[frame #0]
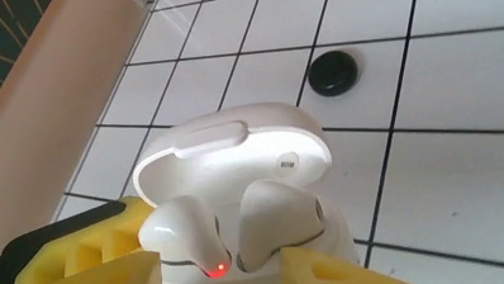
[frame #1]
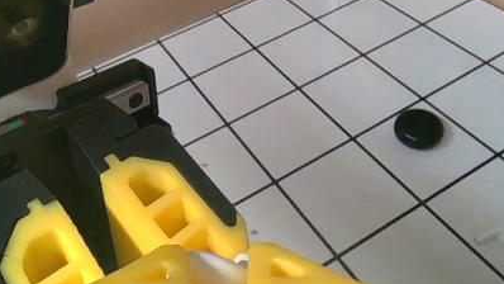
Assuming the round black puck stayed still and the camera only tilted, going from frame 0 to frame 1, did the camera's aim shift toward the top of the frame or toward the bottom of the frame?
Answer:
toward the top of the frame
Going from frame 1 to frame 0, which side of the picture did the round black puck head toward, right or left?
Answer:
left
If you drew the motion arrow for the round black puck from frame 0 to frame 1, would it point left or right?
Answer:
right
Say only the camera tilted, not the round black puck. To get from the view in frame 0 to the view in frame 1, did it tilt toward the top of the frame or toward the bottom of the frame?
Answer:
toward the top of the frame
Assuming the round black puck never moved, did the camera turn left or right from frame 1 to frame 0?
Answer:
right
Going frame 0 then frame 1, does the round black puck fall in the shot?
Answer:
yes
